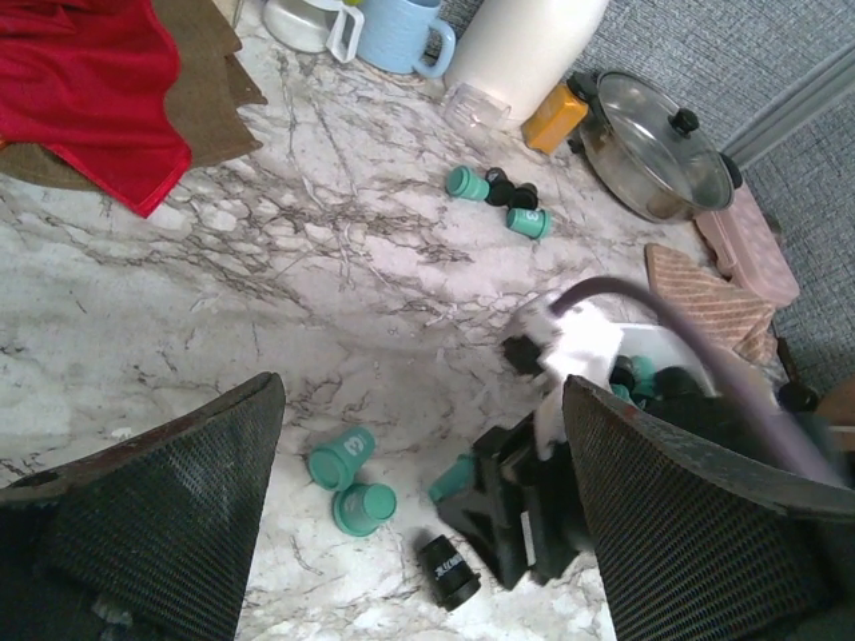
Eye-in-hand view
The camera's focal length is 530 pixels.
- The black stubby coffee capsule near (452, 580): how far in front of the fingers, along the direction the hand points?
- 1.0cm.
- Does reaching the black stubby coffee capsule near (452, 580) mean moving the hand left or right?
- Right.
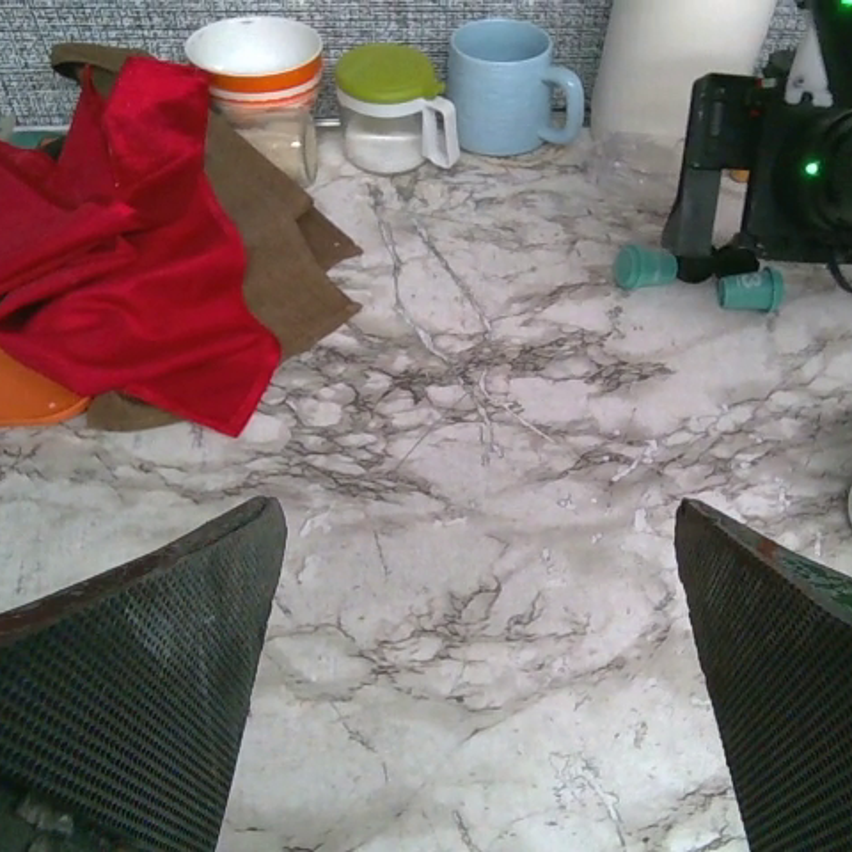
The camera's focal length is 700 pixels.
- The red cloth near (107, 247): how far in front of the fingers, along the direction the hand points?
- 31.7cm.
- Does reaching the red cloth near (107, 247) mean moving the hand left or right?
- Left.
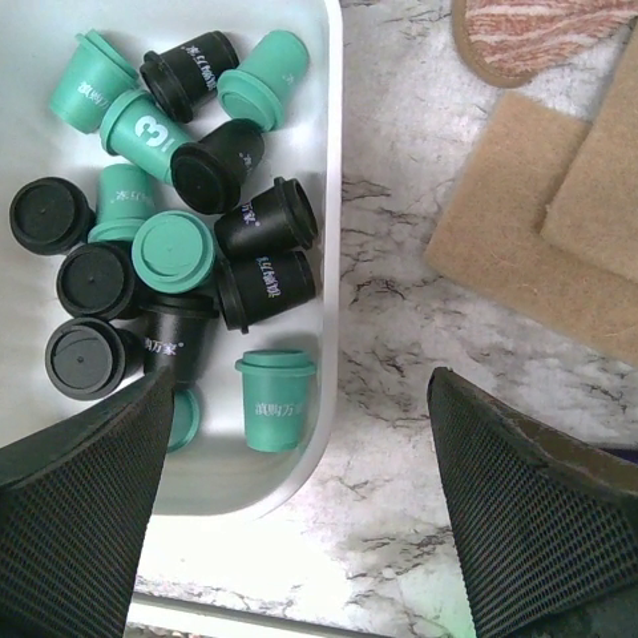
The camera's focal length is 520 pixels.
- The brown scalloped cloth near (511, 40): how far in front of the fingers, along the direction the hand points?
- 19.4cm.
- Does reaching the brown scalloped cloth near (511, 40) mean moving the hand left or right?
- Right.
